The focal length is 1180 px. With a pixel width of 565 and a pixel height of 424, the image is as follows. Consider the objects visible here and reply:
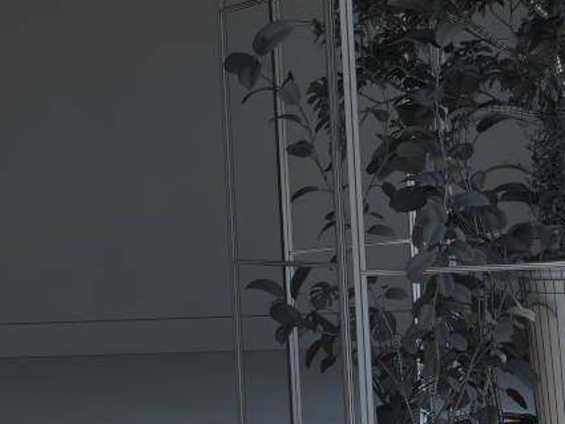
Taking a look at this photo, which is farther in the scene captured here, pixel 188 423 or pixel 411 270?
pixel 188 423

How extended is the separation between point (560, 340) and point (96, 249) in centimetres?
684

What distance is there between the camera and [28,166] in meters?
11.4

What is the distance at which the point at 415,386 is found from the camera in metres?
5.67

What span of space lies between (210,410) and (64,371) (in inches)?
103

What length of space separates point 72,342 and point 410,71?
670 centimetres

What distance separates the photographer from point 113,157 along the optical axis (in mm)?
11123

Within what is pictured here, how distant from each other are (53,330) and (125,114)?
2.13 meters

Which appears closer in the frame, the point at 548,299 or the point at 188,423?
the point at 548,299

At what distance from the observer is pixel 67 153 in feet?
36.9

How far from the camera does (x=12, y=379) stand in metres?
10.1

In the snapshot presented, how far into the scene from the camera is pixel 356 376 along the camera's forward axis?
8990 mm

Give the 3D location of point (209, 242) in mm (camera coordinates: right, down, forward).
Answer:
(-656, 275, 10899)

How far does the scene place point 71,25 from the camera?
36.7 feet

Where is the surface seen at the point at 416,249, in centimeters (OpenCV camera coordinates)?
(69, 19, 607)

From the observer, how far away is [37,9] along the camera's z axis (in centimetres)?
1128

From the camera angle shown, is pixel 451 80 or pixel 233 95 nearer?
pixel 451 80

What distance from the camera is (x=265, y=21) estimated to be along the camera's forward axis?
10666 millimetres

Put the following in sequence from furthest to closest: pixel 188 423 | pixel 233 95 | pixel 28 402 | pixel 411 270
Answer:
pixel 233 95 → pixel 28 402 → pixel 188 423 → pixel 411 270

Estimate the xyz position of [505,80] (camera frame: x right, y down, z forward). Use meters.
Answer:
(0.87, -0.51, 4.54)

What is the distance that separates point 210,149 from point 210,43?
3.18ft

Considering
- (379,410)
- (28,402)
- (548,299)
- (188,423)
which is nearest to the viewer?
(548,299)

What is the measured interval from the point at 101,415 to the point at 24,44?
4481mm
